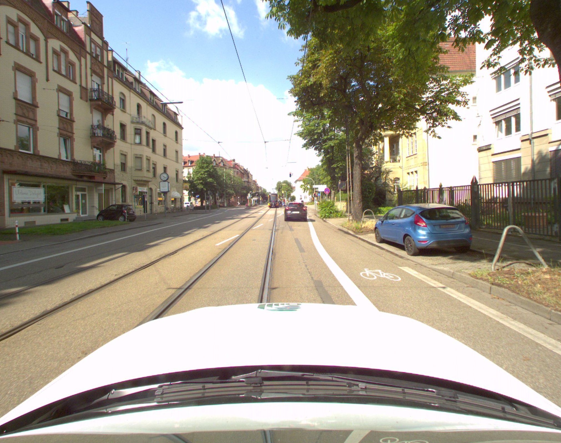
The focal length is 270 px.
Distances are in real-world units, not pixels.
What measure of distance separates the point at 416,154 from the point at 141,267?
2867 cm

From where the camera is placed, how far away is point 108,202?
90.5 ft

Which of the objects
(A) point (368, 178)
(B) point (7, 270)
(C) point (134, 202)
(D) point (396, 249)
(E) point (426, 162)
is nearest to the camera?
(B) point (7, 270)

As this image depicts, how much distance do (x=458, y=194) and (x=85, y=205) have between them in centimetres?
2932

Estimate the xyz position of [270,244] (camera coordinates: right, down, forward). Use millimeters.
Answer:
(-376, 805, 9862)

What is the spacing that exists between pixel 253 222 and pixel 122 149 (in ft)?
64.7

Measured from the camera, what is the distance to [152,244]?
10389mm

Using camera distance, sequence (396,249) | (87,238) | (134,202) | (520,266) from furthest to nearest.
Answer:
(134,202) → (87,238) → (396,249) → (520,266)

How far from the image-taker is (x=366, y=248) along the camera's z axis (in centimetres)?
924

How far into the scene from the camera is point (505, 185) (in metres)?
10.5

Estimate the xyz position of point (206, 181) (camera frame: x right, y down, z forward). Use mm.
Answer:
(-18156, -9852, 64676)

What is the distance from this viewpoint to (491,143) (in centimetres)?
1811

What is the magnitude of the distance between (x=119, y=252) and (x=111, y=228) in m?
10.6

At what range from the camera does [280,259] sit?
7442mm

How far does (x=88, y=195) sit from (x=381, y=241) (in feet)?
86.7

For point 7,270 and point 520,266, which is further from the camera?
point 7,270

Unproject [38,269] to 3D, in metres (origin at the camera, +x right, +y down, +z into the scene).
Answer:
(-6.01, 1.17, 6.67)

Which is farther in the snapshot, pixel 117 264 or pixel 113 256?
pixel 113 256

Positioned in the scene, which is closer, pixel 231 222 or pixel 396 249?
pixel 396 249

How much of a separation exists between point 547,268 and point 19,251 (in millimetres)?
15277

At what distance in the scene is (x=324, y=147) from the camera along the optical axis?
21.7m

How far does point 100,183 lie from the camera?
25.8 meters

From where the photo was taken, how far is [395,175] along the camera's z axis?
31.1m
